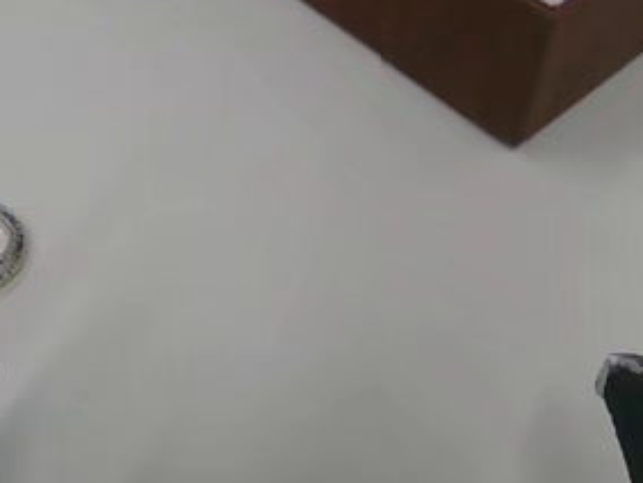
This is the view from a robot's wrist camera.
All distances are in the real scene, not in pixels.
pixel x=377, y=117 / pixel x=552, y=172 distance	3.2 centimetres
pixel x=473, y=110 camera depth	16.1 centimetres
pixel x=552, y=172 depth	15.7 centimetres
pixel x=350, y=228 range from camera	14.8 centimetres
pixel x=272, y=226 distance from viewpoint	14.7 centimetres
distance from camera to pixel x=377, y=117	16.3 centimetres
